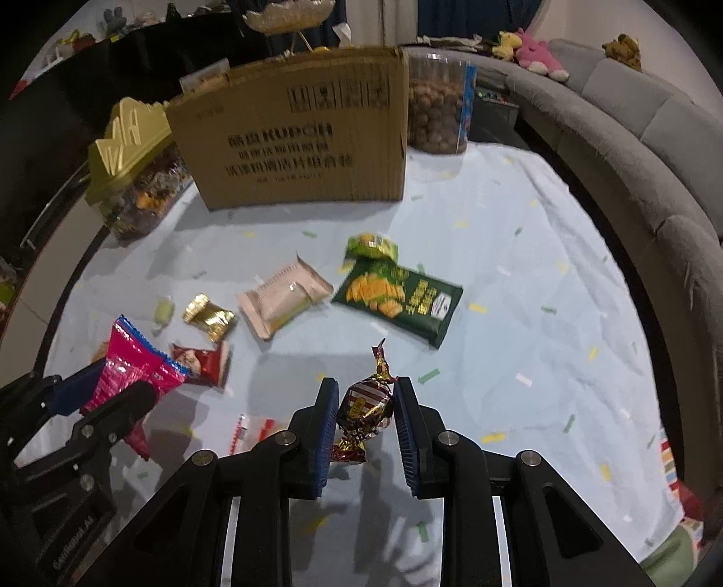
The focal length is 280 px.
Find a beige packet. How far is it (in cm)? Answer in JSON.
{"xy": [280, 300], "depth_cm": 18.6}
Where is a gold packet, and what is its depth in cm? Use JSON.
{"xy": [210, 314], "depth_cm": 19.9}
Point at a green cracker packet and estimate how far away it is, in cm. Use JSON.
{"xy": [400, 300], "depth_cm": 19.4}
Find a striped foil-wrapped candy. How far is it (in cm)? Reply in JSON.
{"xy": [366, 407], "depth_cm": 10.9}
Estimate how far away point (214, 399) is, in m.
0.172
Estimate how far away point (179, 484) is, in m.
0.052
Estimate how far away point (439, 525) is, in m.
0.123
